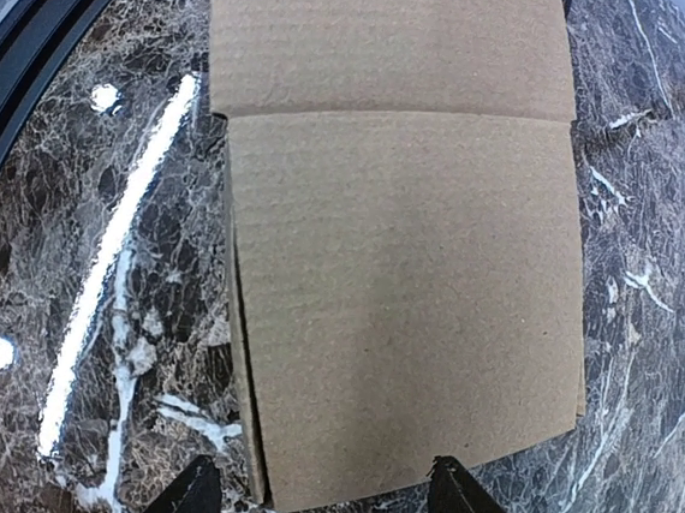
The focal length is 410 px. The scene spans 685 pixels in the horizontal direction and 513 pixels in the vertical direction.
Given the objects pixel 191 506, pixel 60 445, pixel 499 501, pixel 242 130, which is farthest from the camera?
pixel 499 501

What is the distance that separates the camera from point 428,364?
10.3cm

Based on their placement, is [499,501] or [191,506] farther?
[499,501]

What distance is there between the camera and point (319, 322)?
98mm

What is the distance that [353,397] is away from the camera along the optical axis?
0.322 ft

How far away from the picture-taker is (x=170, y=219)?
0.512 feet

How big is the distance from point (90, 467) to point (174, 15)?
0.213m

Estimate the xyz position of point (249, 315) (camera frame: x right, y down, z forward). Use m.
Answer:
(-0.022, 0.014, 0.094)

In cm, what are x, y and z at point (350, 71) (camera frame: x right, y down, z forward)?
(0.2, -4.7, 9.8)

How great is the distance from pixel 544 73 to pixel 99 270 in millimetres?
175

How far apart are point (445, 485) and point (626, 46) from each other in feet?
1.332

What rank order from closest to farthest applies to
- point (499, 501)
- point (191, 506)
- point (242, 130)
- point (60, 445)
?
point (191, 506) → point (242, 130) → point (60, 445) → point (499, 501)

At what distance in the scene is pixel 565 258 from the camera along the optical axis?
0.115 m

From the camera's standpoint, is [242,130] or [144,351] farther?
[144,351]

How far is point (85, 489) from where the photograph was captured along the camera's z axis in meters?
0.125

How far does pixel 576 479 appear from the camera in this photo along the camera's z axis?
0.189m

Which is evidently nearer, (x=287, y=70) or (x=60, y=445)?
(x=287, y=70)

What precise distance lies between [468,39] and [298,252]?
0.077 metres

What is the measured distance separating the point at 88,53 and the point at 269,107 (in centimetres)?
13.7

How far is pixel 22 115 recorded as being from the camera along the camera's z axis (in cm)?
14.3

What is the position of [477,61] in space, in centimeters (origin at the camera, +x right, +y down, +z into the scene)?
(3.9, -5.6, 10.5)

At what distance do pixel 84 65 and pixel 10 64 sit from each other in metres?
0.045

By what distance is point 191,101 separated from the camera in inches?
6.58
